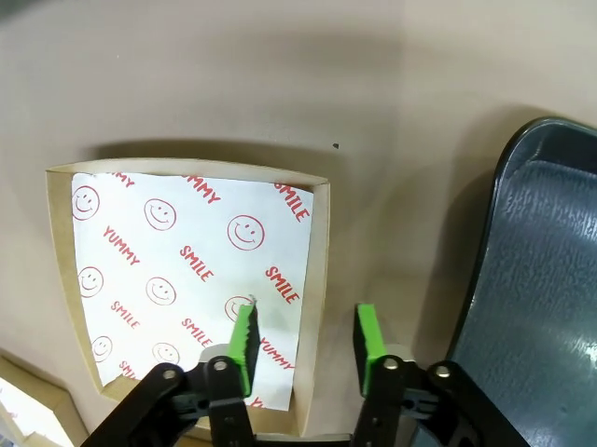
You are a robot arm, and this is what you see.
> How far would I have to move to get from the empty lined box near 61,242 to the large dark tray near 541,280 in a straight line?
250 mm
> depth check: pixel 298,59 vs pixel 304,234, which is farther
Pixel 304,234
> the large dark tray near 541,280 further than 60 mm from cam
Yes
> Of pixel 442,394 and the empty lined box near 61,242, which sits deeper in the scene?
The empty lined box near 61,242
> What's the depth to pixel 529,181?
133 mm
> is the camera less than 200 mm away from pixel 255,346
Yes
